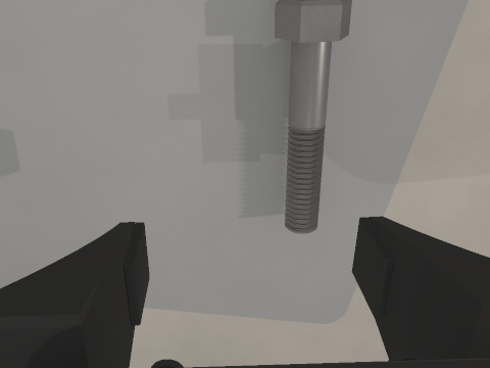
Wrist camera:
> What horizontal-and-vertical displacement aligns the gripper with the bolt at 307,98? Report lengths in centimetres.
Jog 2.8cm right and 2.2cm up.
> Project the fingertip-to-bolt at 307,98 vector onto the approach axis: how long is it? Report lengths in centimetres.
Something like 7.0cm.
> how far sideways is the spot at 137,121 from the tool tip
Report lengths in centimetres.
I'd say 4.3cm left.
> am I lined up on the spot at 404,26 to within 3.4cm
True or false?
False
> Am I, at my fingertips, closer than 7cm to the spot at 91,75? True or false?
False
